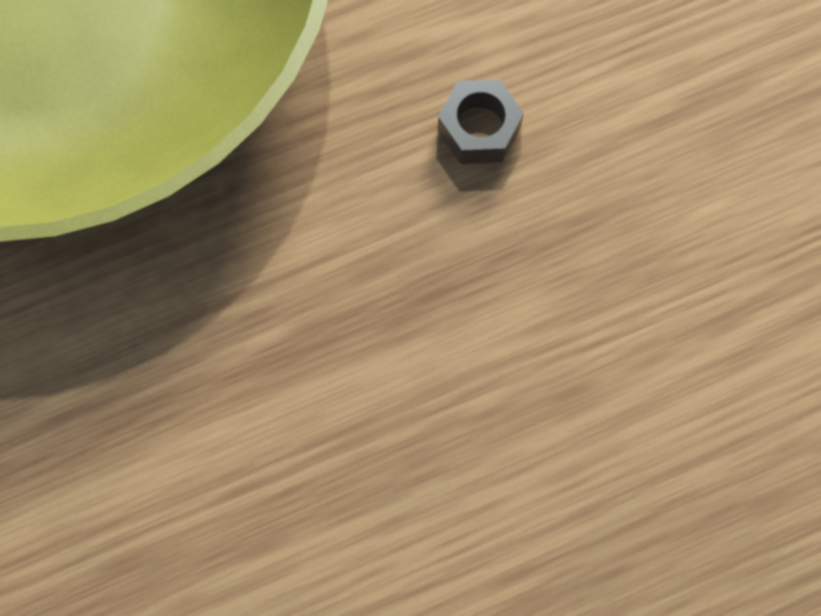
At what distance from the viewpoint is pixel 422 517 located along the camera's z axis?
36.0 centimetres

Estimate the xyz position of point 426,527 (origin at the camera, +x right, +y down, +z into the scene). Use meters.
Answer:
(0.003, 0.045, 0.359)

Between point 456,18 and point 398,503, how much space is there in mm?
111

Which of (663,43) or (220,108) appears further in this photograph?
(663,43)

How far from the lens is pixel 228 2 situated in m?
0.385

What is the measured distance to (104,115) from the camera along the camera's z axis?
1.248ft

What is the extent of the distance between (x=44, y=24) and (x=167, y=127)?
0.131 feet

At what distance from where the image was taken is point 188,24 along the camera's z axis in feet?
1.270

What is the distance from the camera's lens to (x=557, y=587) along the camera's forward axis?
35.6 cm

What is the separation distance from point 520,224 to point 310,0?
0.066 m

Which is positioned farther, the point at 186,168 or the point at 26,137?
the point at 26,137

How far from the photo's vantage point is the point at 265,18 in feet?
1.232

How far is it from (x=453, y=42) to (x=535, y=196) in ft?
0.133

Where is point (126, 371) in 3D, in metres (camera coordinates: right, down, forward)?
(-0.060, 0.013, 0.368)

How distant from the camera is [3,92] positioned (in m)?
0.382

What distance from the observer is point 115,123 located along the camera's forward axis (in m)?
0.380
